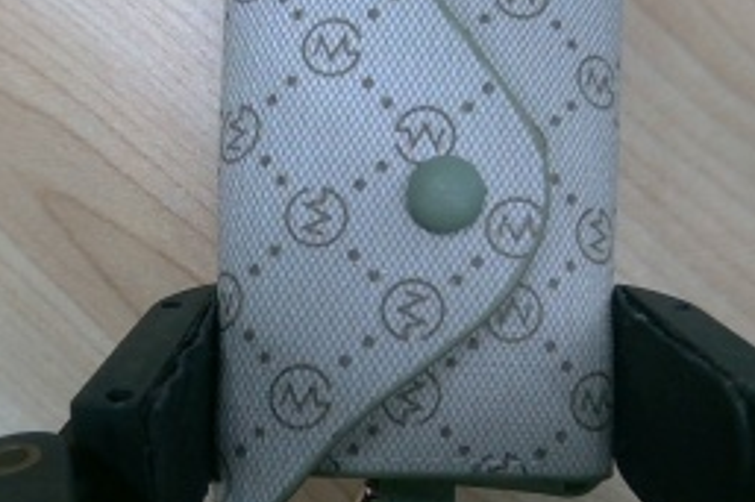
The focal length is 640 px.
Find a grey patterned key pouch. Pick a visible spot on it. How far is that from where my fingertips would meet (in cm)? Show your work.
Where the fingertips would meet: pixel (410, 324), depth ≈ 11.2 cm
Grey patterned key pouch: pixel (421, 201), depth ≈ 8.2 cm
Ahead = object depth − fingertip depth = 8.2 − 11.2 = -3.0 cm
Right of the fingertips ≈ -0.1 cm
Down from the fingertips ≈ -1.8 cm
Total distance = √(ahead² + right² + down²) = √((-3.0)² + (-0.1)² + (-1.8)²) = 3.5 cm
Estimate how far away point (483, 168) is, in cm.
8.4
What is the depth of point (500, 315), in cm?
8.5
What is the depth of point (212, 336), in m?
0.087
